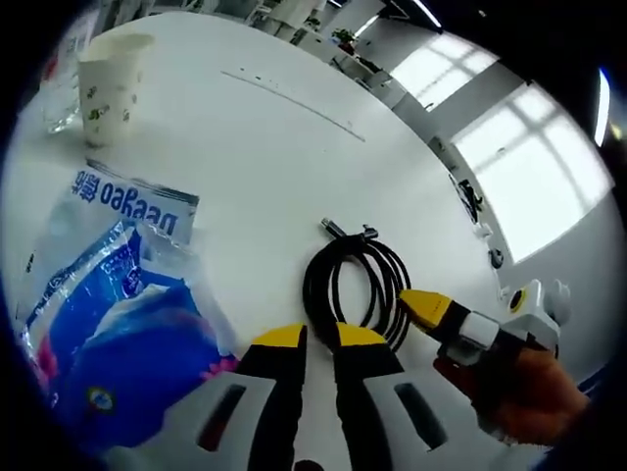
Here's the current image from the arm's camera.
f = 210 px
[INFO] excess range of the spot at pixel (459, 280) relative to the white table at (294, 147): 169 mm
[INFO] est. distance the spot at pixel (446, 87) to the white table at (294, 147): 3466 mm
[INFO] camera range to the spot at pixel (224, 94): 193 mm
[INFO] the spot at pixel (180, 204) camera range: 98 mm
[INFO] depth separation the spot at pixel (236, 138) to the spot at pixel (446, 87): 1944 mm
